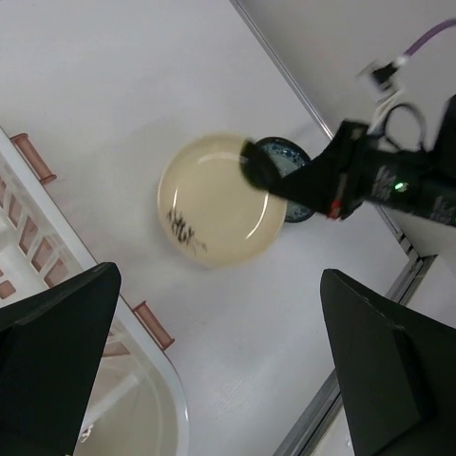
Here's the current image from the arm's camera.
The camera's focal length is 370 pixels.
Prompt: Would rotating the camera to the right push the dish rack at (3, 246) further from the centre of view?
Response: yes

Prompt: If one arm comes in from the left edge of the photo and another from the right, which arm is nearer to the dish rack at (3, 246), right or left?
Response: left

